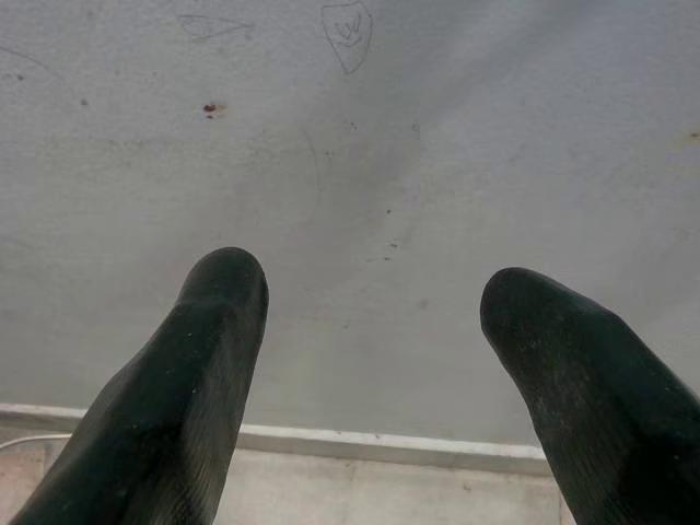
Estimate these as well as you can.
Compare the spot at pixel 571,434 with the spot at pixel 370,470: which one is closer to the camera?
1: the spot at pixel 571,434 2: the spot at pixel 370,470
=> 1
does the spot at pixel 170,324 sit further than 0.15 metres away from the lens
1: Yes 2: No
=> 2
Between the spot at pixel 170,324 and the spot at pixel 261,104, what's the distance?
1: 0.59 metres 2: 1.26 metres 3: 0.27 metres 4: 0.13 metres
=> 3
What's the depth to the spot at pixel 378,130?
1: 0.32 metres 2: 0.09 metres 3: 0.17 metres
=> 1
